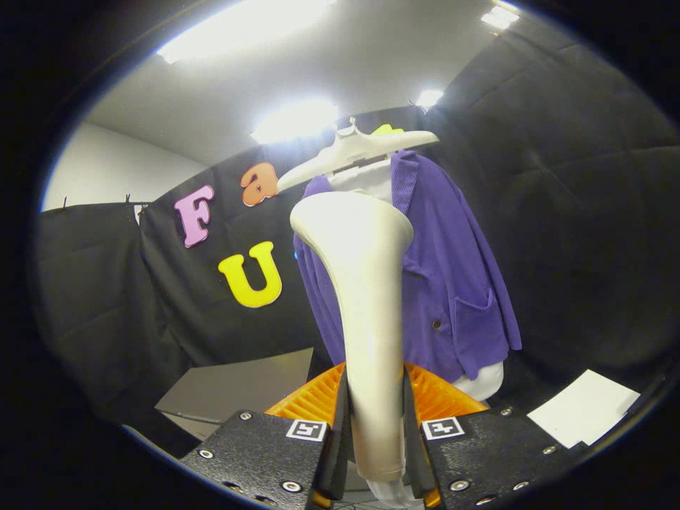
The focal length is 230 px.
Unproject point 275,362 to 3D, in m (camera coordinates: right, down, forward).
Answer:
(-0.181, 0.317, 0.533)

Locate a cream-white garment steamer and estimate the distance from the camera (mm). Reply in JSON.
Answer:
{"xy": [366, 283], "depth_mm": 124}

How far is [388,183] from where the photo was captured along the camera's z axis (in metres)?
0.433

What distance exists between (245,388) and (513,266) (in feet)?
3.477

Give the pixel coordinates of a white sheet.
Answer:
(582,409)

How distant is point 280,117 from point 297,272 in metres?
2.554

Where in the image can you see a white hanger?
[355, 150]

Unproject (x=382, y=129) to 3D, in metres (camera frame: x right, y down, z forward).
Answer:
(0.206, -0.790, 1.084)

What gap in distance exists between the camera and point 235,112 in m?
1.832

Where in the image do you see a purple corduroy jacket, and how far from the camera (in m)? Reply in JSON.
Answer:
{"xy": [440, 283], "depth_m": 0.402}

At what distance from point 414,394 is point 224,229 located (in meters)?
1.116

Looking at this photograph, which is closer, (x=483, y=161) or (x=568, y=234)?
(x=568, y=234)

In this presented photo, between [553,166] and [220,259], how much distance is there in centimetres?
139.6

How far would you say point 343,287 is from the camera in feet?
0.426

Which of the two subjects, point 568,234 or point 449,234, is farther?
point 568,234

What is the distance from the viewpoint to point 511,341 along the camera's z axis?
0.381m

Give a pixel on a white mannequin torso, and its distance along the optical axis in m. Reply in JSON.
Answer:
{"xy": [484, 381], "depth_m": 0.381}

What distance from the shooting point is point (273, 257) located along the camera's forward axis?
1.009 m

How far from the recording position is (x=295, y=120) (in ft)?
8.256

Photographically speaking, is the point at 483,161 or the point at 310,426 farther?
the point at 483,161

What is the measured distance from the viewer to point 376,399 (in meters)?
0.097

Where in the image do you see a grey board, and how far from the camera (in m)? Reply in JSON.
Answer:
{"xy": [235, 389], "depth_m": 0.429}

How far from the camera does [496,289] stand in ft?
1.259
